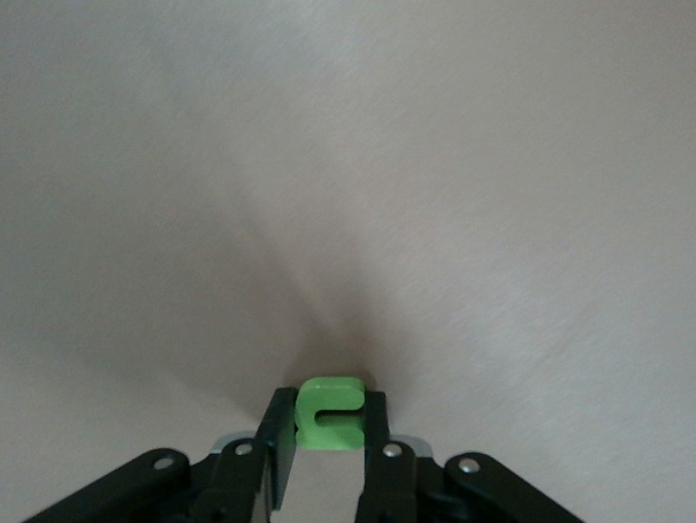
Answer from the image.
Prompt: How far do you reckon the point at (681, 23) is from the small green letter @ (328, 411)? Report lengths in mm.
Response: 177 millimeters

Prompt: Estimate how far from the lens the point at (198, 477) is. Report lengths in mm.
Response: 113 millimeters

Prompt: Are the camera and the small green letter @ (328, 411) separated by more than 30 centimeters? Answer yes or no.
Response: No

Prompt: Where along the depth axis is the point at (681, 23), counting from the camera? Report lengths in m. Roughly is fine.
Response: 0.15 meters

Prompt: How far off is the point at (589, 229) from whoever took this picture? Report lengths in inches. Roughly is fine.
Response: 6 inches

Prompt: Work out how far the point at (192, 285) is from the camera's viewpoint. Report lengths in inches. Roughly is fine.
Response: 6 inches

